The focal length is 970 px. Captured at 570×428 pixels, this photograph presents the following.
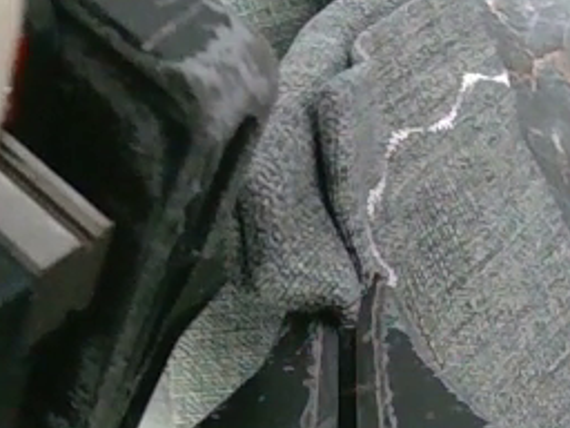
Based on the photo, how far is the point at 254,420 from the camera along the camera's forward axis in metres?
0.093

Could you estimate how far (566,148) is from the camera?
7.73 inches

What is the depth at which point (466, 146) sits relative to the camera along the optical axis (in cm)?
17.3

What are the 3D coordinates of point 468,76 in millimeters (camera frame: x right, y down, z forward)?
(34, -25, 176)

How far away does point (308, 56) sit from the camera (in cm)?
15.6

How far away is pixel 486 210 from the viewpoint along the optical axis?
17.3cm

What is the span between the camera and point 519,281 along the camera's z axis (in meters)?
0.175

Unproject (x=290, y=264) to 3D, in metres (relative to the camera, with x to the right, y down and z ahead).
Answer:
(0.001, 0.007, 0.132)

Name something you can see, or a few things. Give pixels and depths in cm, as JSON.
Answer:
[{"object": "napkin", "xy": [470, 244], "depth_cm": 17.0}]

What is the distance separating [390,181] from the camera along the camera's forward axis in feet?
0.521

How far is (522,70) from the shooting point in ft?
0.660
